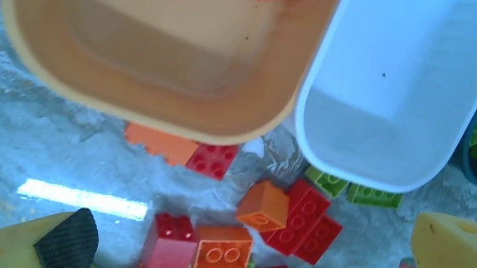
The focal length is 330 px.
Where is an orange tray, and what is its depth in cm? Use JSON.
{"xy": [26, 34], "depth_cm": 15.3}
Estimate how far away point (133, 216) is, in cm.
26.0
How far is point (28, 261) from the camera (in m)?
0.068
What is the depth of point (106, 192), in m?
0.247
